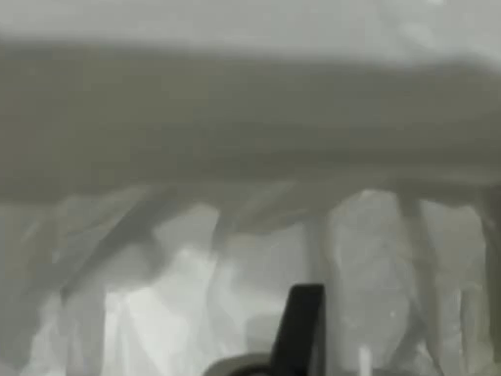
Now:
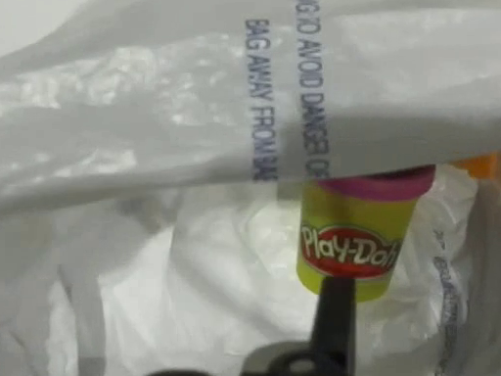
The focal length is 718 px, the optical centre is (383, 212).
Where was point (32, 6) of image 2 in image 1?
out of view
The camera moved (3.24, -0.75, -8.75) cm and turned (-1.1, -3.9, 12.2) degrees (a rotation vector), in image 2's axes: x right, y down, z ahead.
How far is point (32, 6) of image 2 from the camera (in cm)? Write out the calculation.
In image 1: out of view, so can't triangulate
Depth by eye ≈ 28.5 cm
